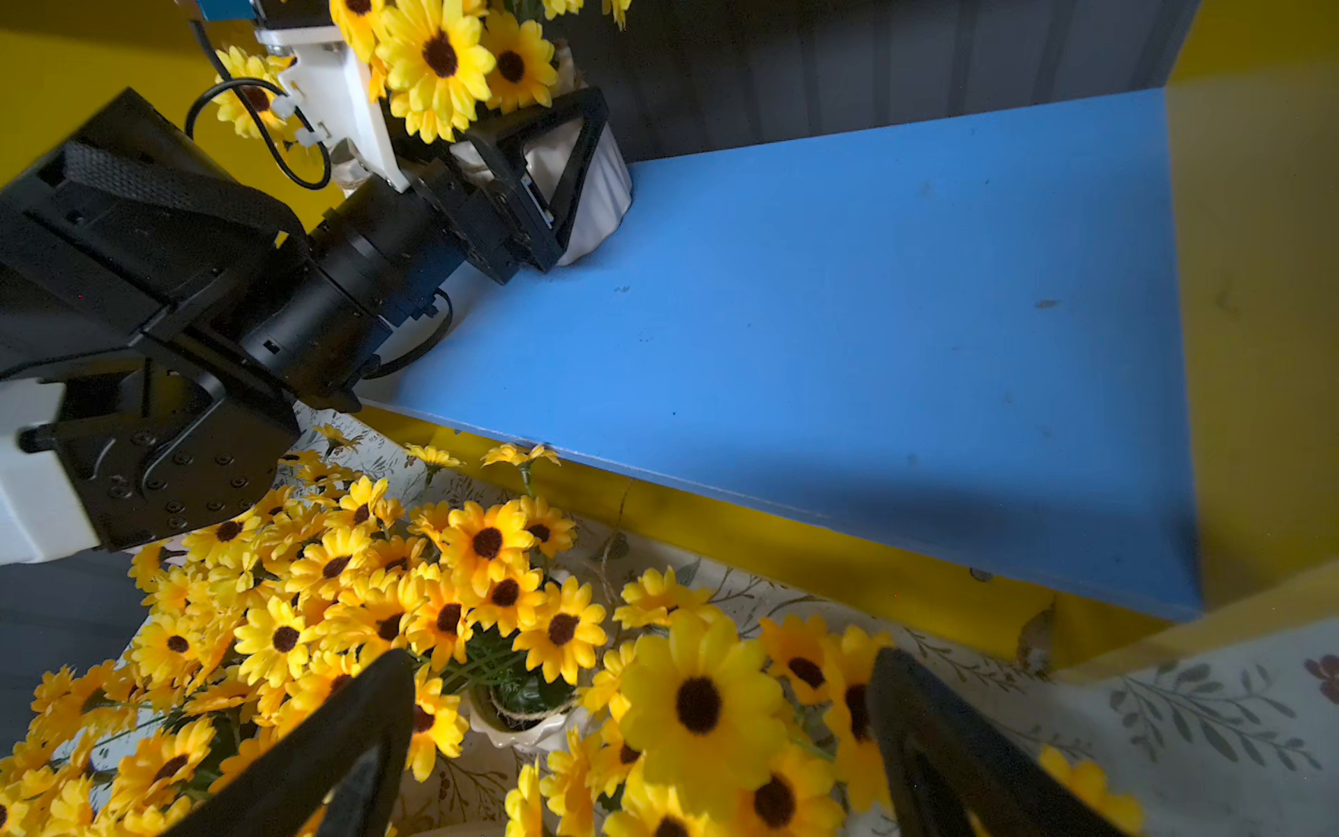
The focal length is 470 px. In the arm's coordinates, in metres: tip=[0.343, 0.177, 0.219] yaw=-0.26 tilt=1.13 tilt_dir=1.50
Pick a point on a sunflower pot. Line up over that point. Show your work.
Sunflower pot: at (604, 187)
Where the gripper would land: (690, 695)
Offset right in the image ≈ -0.044 m
Offset up in the image ≈ 0.247 m
Image right, in the arm's axes = (cos(yaw), sin(yaw)) = (cos(-0.26), sin(-0.26)) = (0.966, -0.257)
Image up, in the arm's axes = (-sin(yaw), cos(yaw)) = (0.257, 0.966)
Move = offset right × image right + offset up × image up = -0.044 × (0.966, -0.257) + 0.247 × (0.257, 0.966) = (0.021, 0.250) m
New position = tip + move = (0.343, 0.177) + (0.021, 0.250) = (0.364, 0.427) m
Length of the move = √(0.021² + 0.250²) = 0.251 m
Already lined up (within 0.02 m)? 0.251 ≥ 0.02, so no
